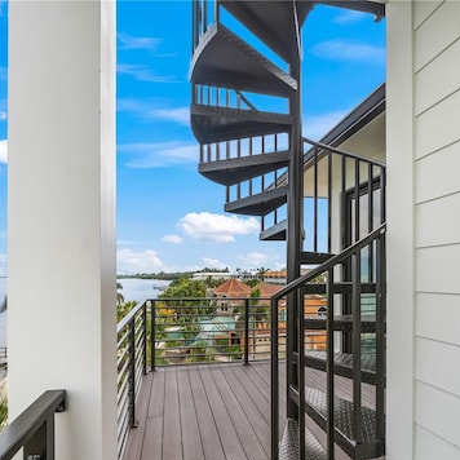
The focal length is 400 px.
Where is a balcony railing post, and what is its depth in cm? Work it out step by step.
Position in the image: (132, 372)
Opposite edges: (132, 317), (132, 427)
Size in pixels = 427 - 317 = 110 px
True size ≈ 100.0 cm
Distance from the camera = focal length · true size / size in pixels = 400 · 100.0 / 110 = 363.6 cm
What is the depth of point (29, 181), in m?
1.715
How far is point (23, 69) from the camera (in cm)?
171.6
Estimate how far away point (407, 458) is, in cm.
200.2
